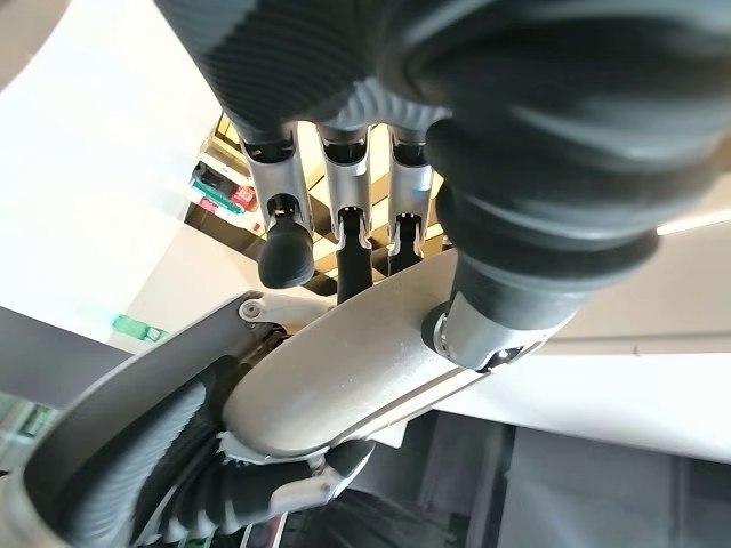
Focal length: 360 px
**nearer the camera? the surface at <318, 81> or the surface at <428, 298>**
Closer: the surface at <318, 81>

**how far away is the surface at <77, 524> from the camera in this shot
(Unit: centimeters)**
Maybe 10.7 centimetres.

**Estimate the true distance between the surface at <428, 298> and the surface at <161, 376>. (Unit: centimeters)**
Close to 9.2 centimetres.

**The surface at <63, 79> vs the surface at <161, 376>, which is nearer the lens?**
The surface at <161, 376> is the nearer one.

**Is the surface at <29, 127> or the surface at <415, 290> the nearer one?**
The surface at <415, 290>, I think.

